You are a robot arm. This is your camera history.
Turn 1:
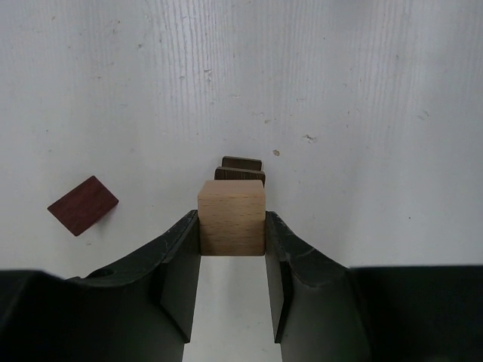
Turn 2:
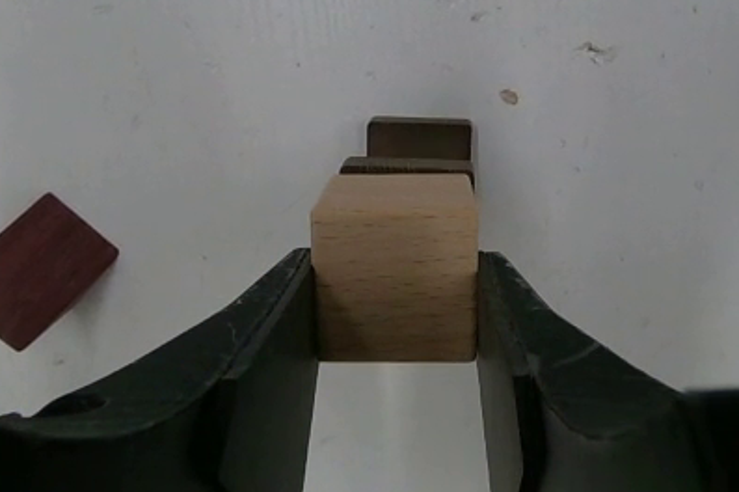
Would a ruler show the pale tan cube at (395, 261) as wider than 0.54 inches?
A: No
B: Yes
B
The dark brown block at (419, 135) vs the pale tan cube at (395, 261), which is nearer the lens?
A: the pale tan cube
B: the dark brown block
A
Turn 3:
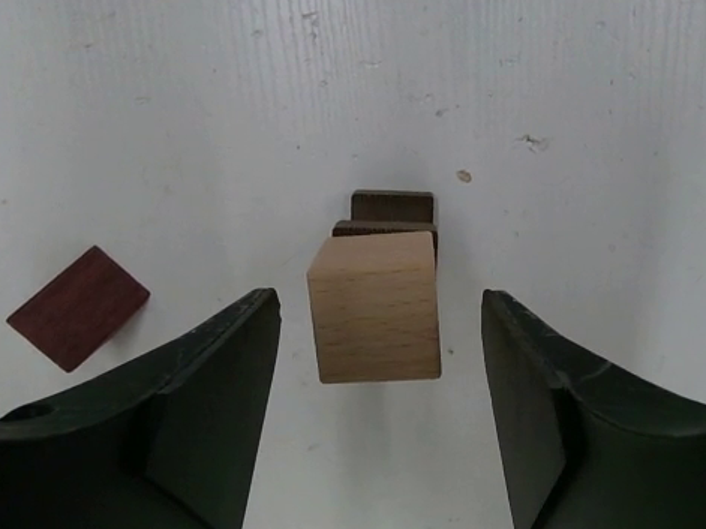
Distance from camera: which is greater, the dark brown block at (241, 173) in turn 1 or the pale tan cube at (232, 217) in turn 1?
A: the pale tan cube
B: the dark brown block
B
